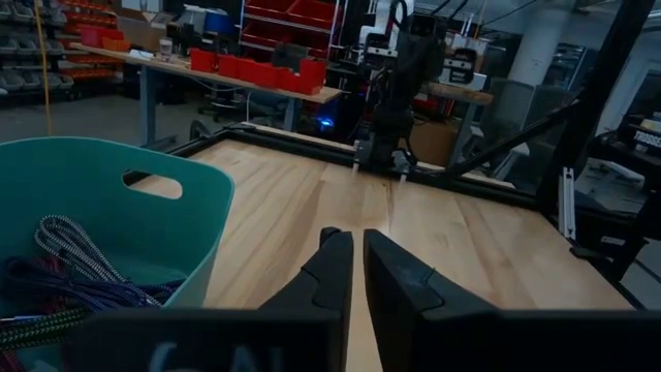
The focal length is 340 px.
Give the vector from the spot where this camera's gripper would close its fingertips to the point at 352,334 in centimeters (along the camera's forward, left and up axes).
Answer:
(19.8, -0.8, -11.5)

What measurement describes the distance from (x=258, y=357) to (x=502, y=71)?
508.2cm

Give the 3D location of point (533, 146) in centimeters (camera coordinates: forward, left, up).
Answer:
(181.9, -109.9, 23.5)

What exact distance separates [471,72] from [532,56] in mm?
4557

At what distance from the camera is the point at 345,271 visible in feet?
0.246

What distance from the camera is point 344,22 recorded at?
11.778 feet

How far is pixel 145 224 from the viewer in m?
0.315

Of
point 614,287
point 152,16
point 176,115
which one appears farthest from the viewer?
point 176,115

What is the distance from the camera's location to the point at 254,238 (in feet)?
1.399

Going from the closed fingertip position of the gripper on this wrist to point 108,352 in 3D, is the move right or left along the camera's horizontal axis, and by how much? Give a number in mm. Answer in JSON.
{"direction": "left", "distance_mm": 33}

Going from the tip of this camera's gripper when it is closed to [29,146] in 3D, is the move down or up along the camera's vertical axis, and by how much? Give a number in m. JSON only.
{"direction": "up", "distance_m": 0.053}

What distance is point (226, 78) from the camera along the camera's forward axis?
222.6 centimetres

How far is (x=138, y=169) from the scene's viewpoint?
30.0cm

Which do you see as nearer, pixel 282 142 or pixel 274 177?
pixel 274 177

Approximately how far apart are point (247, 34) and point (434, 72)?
12.148 ft

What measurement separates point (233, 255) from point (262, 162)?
12.89 inches

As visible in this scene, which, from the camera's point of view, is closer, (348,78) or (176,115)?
(348,78)

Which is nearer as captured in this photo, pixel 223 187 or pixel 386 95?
pixel 223 187

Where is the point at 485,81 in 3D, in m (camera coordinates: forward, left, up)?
(2.087, -0.961, 0.678)

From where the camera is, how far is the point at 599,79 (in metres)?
0.613

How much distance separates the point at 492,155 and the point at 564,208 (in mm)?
171

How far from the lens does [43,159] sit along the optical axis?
0.889 ft

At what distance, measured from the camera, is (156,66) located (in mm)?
2296

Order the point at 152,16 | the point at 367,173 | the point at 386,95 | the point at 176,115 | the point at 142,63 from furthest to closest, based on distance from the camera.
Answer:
the point at 176,115
the point at 152,16
the point at 142,63
the point at 367,173
the point at 386,95

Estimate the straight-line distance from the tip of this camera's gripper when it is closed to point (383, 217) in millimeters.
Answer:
457

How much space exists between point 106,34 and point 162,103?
6.151 ft

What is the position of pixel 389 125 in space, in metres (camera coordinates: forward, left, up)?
(0.715, -0.122, 0.136)
